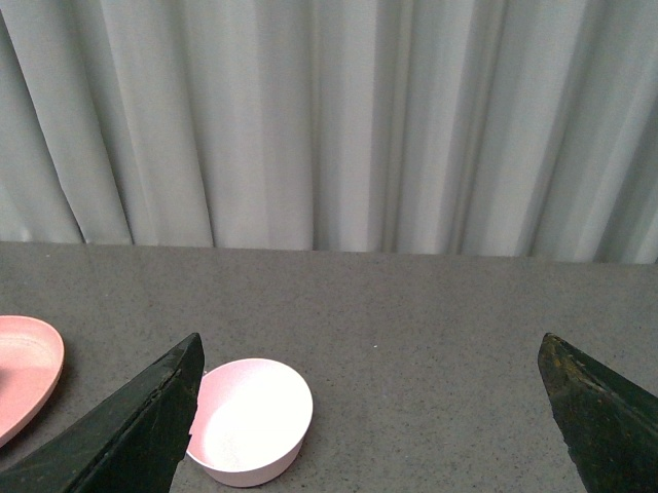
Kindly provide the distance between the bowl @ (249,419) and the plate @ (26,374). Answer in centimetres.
26.5
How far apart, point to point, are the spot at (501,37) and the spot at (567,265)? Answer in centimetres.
37.8
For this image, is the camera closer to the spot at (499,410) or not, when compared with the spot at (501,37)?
yes
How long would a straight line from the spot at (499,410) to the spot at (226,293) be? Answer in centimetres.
38.9
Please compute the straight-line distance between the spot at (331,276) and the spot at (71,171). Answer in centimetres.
43.5
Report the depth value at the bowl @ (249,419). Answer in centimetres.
41.6
